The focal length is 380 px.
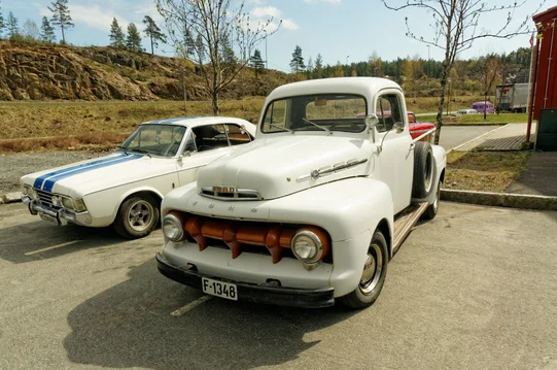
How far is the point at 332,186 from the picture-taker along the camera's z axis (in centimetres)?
350

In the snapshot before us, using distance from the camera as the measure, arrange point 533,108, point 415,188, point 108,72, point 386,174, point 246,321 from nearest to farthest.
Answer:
point 246,321 → point 386,174 → point 415,188 → point 533,108 → point 108,72

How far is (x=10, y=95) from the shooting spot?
1888 inches

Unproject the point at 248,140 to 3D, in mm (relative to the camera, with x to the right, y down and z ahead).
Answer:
(-549, -811, 6991)

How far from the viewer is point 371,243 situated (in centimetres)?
337

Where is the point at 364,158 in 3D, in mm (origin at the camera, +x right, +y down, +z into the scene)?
(892, -278, 3982)

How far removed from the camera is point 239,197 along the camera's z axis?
10.6 feet

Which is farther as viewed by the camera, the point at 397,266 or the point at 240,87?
the point at 240,87

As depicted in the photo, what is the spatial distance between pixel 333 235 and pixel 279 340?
0.96 metres

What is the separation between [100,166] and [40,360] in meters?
3.34

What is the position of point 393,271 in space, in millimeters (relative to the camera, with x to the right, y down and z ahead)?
(1265, 949, 4248)

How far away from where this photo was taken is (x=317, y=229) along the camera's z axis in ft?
9.58

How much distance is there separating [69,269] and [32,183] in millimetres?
1790

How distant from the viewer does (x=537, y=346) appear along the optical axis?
2.90 metres

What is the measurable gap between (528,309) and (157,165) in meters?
4.90

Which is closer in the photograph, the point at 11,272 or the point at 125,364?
the point at 125,364

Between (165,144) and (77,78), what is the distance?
5809 centimetres

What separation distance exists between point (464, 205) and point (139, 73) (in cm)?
7358

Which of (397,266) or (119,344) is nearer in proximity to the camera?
(119,344)

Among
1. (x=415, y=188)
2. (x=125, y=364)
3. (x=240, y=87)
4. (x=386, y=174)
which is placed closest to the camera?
(x=125, y=364)

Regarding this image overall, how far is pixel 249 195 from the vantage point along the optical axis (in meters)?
3.18

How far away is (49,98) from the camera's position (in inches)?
2026

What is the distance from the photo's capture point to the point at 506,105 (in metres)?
45.6
